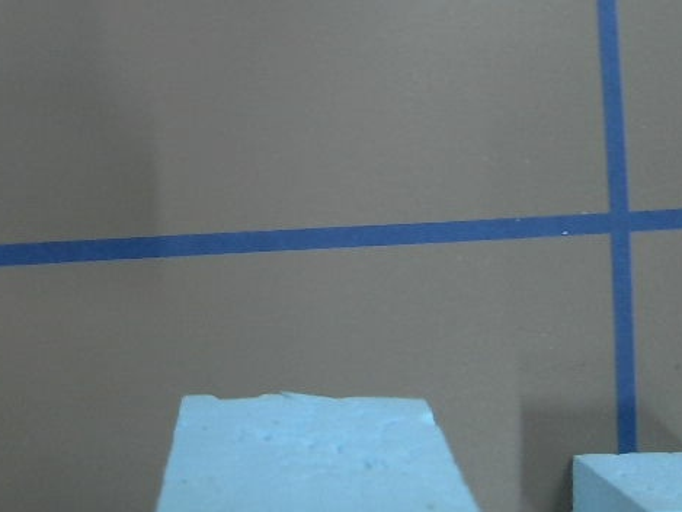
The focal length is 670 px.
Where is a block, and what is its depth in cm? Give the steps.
Location: (290, 457)
Endpoints: (169, 458), (451, 458)
Span in the image = 451 - 169 = 282 px
Real span: about 5.8 cm
Distance from the camera = focal length * real span / span in the image = 670 * 5.8 / 282 = 13.8 cm
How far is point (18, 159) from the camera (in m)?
0.312
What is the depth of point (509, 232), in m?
0.327
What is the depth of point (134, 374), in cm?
31.6
